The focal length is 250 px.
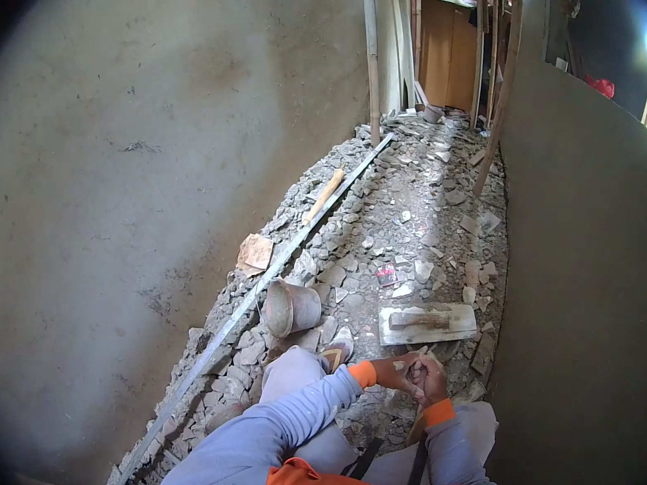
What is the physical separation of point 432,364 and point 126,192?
0.939 meters

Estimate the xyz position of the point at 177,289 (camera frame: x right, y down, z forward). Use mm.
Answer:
(-584, 183, 880)

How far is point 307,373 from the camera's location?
1.521ft

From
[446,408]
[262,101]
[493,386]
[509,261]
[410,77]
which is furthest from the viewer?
[410,77]

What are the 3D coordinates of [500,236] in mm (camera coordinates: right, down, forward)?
(1092, -48, 1300)

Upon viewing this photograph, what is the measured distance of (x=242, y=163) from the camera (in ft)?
3.329

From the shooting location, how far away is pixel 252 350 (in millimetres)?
974

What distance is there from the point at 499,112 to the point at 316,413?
169.6 centimetres

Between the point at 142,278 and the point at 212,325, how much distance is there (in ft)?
1.403

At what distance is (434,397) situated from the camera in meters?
0.397

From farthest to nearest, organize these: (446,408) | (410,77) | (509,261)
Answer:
1. (410,77)
2. (509,261)
3. (446,408)

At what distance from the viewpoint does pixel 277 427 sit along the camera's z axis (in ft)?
1.050

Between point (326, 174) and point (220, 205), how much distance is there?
0.715 meters

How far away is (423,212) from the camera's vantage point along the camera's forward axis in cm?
138.8

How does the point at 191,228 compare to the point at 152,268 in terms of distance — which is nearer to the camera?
the point at 152,268

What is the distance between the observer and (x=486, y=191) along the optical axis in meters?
1.540

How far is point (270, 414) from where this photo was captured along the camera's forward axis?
0.334m

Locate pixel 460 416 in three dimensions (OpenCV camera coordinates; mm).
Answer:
(303, 391, 409)

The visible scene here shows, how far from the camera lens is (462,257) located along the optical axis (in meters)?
1.198

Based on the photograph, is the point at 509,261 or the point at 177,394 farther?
the point at 509,261

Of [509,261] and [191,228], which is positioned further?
[509,261]

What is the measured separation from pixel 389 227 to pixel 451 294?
0.482 metres

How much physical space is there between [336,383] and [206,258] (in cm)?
81.6
